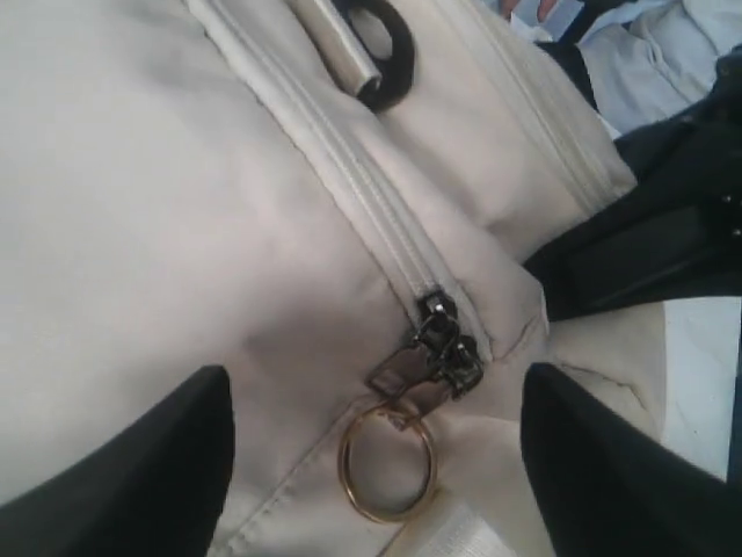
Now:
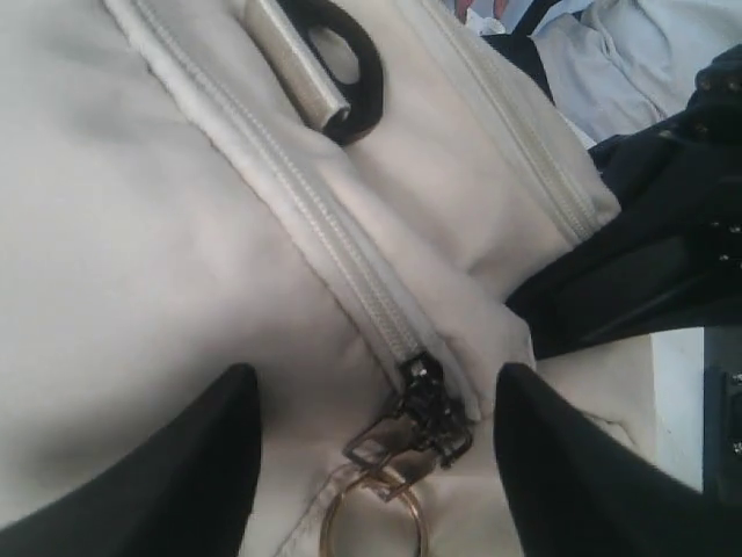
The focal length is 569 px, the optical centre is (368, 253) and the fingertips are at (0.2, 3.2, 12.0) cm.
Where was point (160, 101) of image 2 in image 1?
[214, 60]
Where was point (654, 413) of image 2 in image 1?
[665, 380]
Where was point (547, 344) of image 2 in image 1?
[561, 307]
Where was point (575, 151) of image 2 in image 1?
[595, 128]
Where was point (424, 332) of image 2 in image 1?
[441, 273]
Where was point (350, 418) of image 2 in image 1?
[369, 353]
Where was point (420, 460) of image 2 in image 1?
[433, 392]
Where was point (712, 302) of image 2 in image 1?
[724, 274]
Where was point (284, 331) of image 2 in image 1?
[313, 264]
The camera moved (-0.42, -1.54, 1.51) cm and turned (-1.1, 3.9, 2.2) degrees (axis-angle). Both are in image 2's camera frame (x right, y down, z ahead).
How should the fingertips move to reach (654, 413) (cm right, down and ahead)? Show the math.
In image 1: (665, 380)
Lens distortion: small
Corrected for the turn = (665, 380) rotated by (1.1, -3.9, -2.2) degrees = (621, 354)
Shift in y = 354 - 413 = -59 px
Pixels from centre = 354 - 253 = 101 px
Depth = (focal length · move down - pixels from centre · move ahead) / shift = (569 · (-1.54) - 101 · 1.51) / (-59) = (-876.26 - 152.51) / (-59) = -1028.77 / (-59) = 17.4 cm
Right of the camera = (x - centre x) · depth / focal length = (654 - 368) · 17.4 / 569 = 8.7 cm
Down from the camera = (y - centre y) · depth / focal length = (413 - 253) · 17.4 / 569 = 4.9 cm
Offset = (right, down, depth) - fingertips = (8.7, 4.9, 17.4) - (0.2, 3.2, 12.0) = (8.5, 1.7, 5.4) cm
Would closing now pinch that exact spot? no
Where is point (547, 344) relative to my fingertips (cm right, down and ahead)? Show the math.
In image 1: (561, 307)
Lens distortion: small
Corrected for the turn = (561, 307) rotated by (1.1, -3.9, -2.2) degrees = (520, 288)
Shift in y = 288 - 344 = -56 px
Pixels from centre = 288 - 253 = 35 px
Depth = (focal length · move down - pixels from centre · move ahead) / shift = (569 · (-1.54) - 35 · 1.51) / (-56) = (-876.26 - 52.85) / (-56) = -929.11 / (-56) = 16.6 cm
Right of the camera = (x - centre x) · depth / focal length = (547 - 368) · 16.6 / 569 = 5.2 cm
Down from the camera = (y - centre y) · depth / focal length = (344 - 253) · 16.6 / 569 = 2.7 cm
Offset = (right, down, depth) - fingertips = (5.2, 2.7, 16.6) - (0.2, 3.2, 12.0) = (5.0, -0.5, 4.6) cm
Would closing now pinch that exact spot? no
